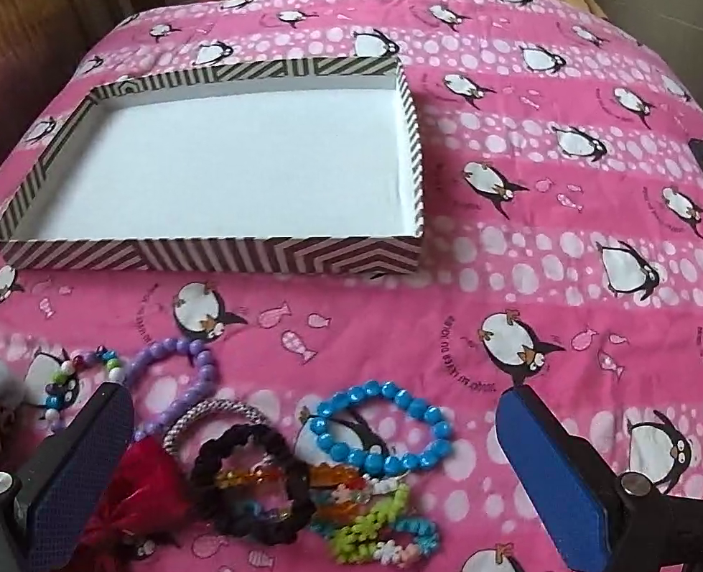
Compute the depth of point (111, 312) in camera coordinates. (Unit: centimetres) The camera is 27 cm from point (111, 312).
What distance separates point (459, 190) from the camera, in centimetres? Roughly 32 cm.
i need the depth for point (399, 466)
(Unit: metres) Point (399, 466) sits about 0.21 m away.
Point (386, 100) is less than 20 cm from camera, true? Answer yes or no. No.
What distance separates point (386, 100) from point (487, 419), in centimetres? I get 29 cm.
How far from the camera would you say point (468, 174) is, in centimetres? That's 33 cm.
